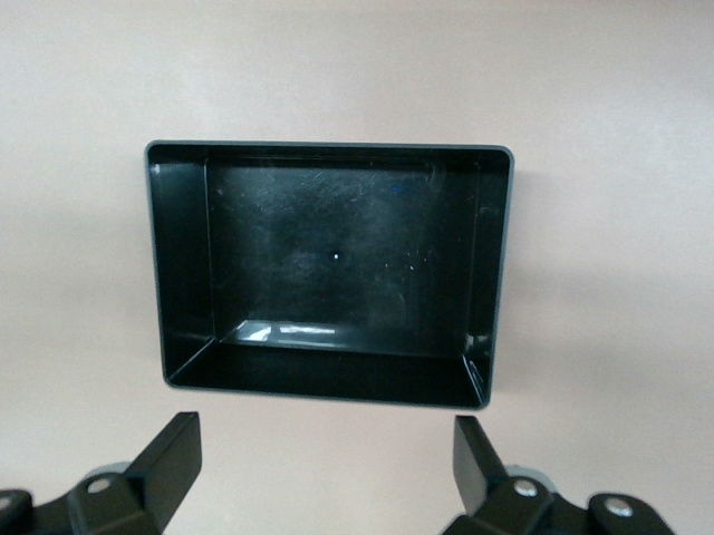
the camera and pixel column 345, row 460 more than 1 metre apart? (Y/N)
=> N.
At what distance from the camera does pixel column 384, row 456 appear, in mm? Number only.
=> 539
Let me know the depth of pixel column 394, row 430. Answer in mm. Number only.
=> 530
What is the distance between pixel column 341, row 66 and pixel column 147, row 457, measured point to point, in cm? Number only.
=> 42.6
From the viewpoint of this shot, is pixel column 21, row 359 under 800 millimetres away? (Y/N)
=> Y.
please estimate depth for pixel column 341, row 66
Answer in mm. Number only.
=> 451
